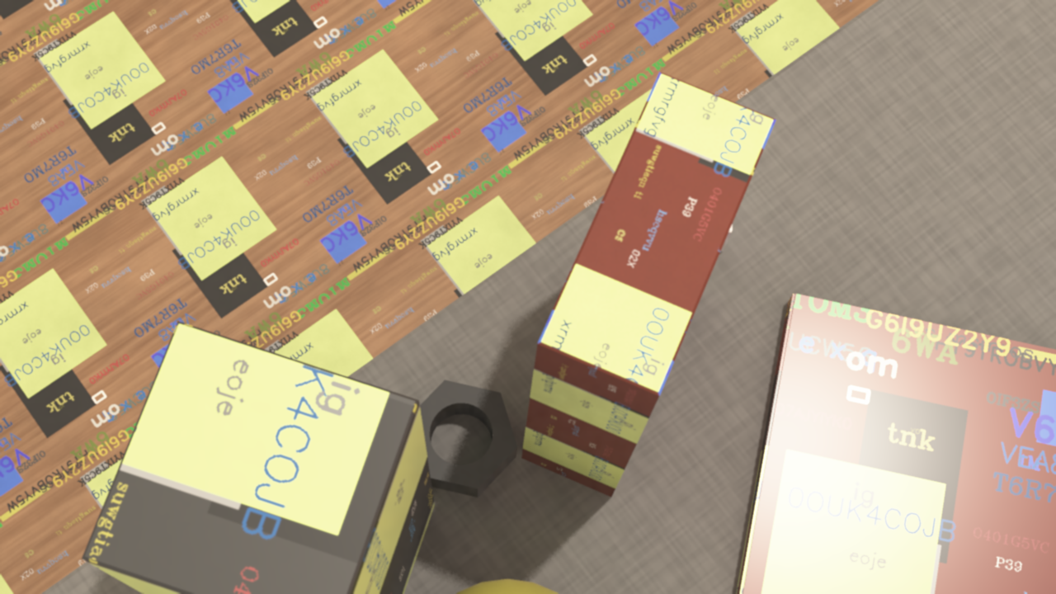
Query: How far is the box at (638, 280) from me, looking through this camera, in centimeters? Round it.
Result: about 48 centimetres
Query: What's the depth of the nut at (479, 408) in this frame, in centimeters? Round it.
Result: about 63 centimetres
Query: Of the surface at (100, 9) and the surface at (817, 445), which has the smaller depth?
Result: the surface at (817, 445)
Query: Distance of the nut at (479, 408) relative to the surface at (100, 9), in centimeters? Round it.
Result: about 96 centimetres
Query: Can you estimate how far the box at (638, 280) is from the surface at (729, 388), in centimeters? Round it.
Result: about 18 centimetres
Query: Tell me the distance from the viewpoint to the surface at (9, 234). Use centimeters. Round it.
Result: about 140 centimetres
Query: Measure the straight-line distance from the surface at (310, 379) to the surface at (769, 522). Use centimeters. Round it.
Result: about 24 centimetres
